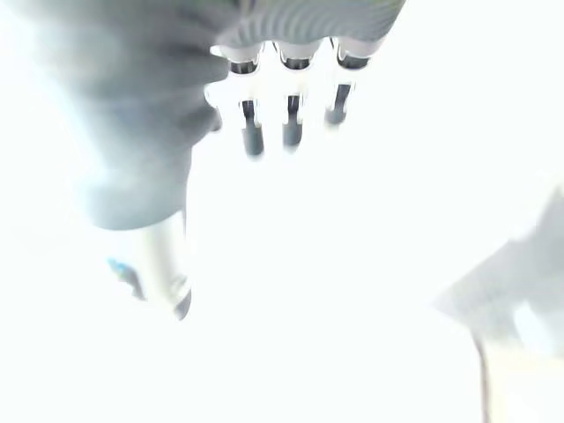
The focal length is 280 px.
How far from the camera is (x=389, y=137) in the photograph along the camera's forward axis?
0.23 m

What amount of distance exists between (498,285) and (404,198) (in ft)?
0.27

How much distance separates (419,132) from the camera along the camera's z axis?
0.774ft

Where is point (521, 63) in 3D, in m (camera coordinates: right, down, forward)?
(0.211, -0.136, 0.231)

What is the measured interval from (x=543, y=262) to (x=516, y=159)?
0.262 ft

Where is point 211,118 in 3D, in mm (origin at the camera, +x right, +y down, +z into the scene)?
(-12, -22, 58)

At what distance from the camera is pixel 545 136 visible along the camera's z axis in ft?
0.68

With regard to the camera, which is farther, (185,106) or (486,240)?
(486,240)

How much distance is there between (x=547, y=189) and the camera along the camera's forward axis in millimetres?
190

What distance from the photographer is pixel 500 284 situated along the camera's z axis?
7.29 inches

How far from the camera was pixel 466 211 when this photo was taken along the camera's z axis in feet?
0.69

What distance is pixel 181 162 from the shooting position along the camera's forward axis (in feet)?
0.19

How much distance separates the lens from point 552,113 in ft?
0.69

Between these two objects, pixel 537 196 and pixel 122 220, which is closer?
pixel 122 220

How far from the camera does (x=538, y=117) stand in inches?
8.39

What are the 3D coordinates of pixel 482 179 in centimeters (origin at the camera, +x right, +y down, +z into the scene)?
(17.2, -3.7, 22.6)

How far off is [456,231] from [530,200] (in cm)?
7.2

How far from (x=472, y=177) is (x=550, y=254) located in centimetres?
7.5

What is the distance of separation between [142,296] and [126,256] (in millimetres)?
18

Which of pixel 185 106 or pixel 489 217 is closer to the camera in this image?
pixel 185 106

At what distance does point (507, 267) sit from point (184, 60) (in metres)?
0.23
